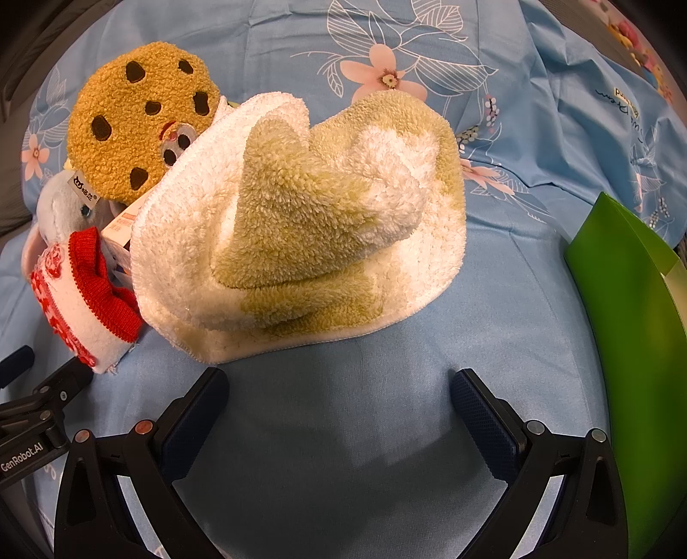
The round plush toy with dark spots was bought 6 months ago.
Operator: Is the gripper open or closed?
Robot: Open
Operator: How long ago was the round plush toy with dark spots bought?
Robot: 6 months ago
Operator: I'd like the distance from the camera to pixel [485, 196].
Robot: Depth: 0.191 metres.
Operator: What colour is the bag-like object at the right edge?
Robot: Green
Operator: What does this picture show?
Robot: A robot gripper's view of a bed with a flowered sheet, a crumpled fluffy cloth, some plush toys and a bag-like object at the right.
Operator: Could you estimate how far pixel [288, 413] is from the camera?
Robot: That's 0.099 metres.
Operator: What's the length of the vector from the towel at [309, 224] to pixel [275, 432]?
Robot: They're about 0.080 metres apart.
